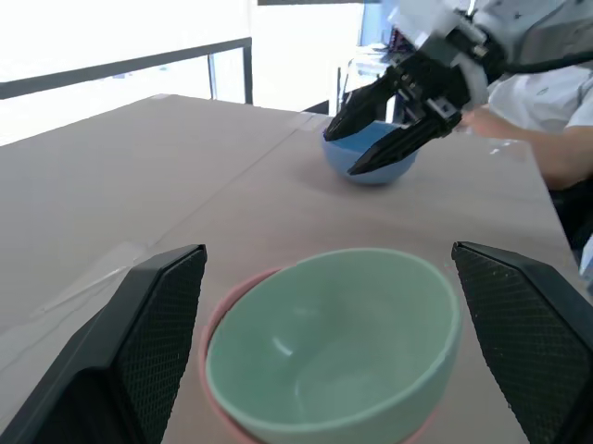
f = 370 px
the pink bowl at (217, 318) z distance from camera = 22.1 cm.
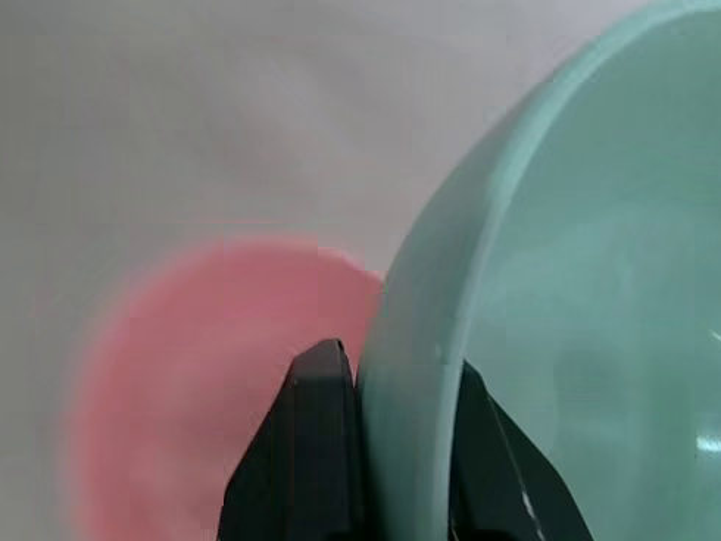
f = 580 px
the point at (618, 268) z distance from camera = 13.5 cm.
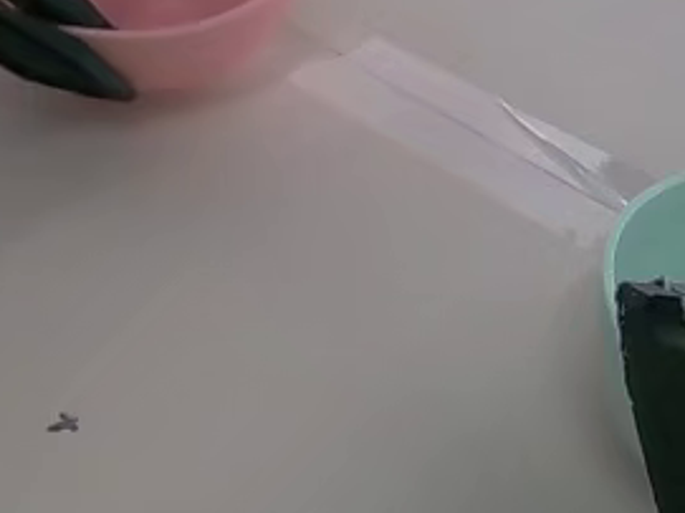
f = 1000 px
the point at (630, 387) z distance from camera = 10.7 cm.
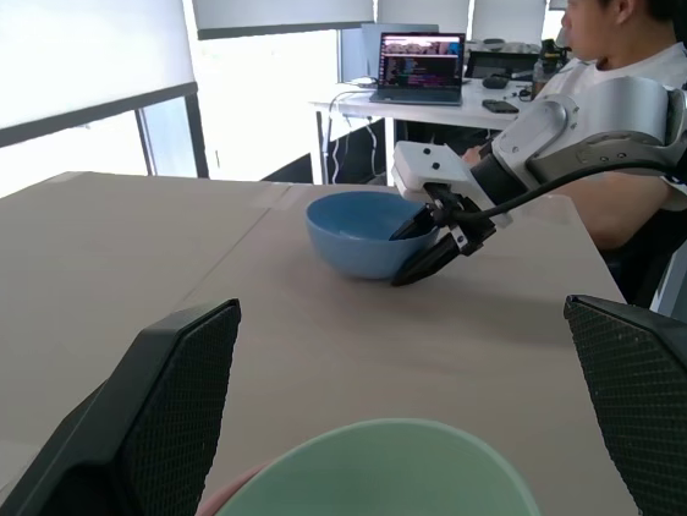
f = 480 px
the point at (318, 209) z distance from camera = 50.7 cm.
